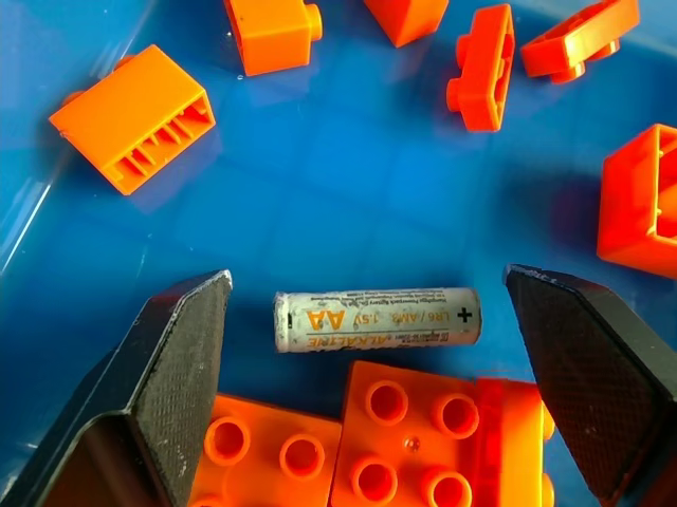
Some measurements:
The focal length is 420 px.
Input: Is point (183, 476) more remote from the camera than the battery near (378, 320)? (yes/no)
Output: no
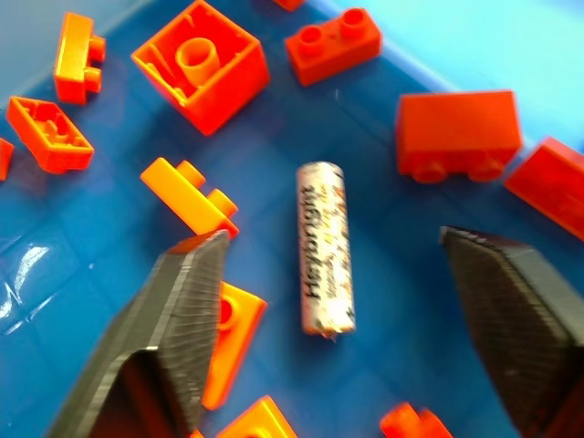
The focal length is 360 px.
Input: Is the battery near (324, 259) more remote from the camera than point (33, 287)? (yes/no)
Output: no
